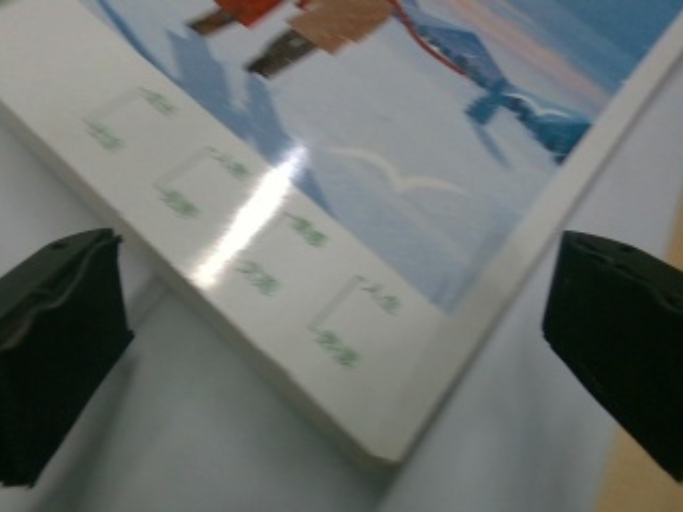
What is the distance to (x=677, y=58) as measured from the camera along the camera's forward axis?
0.201 metres

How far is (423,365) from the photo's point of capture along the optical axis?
0.115 metres

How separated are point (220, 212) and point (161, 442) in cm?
5.7

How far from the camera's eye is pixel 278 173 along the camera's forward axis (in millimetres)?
127

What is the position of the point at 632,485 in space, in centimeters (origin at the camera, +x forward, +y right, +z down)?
(12.4, 7.4, 5.9)

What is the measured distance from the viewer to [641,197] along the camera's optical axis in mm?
169

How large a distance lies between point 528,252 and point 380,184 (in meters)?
0.047

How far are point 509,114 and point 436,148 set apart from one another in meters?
0.034

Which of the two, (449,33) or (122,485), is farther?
(449,33)

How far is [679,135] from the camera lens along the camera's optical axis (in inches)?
7.41

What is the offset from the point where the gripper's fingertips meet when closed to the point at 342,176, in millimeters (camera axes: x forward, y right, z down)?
(20, -1, -29)

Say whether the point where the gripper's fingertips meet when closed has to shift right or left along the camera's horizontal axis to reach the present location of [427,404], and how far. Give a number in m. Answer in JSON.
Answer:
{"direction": "right", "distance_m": 0.019}

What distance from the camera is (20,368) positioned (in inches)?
2.32

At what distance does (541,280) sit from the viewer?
143mm

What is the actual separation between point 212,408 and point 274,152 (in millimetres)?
70

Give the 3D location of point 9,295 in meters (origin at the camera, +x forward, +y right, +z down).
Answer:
(0.062, -0.048, 0.006)

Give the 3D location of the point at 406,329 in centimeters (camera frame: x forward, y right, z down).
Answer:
(11.7, 1.6, 1.8)

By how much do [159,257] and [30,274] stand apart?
42mm

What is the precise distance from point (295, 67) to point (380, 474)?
0.393ft

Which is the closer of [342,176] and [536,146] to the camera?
[342,176]

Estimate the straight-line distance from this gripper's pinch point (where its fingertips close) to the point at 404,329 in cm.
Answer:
1.9

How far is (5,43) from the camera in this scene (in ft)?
0.399

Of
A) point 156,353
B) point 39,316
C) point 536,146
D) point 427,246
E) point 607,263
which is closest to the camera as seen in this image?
point 39,316

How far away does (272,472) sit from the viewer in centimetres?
10.4

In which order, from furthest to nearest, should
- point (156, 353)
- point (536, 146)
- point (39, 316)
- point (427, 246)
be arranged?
point (536, 146) > point (427, 246) > point (156, 353) > point (39, 316)

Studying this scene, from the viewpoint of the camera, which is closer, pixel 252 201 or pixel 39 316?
pixel 39 316

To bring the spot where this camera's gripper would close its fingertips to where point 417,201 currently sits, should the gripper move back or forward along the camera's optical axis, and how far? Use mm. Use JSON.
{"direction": "forward", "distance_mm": 23}
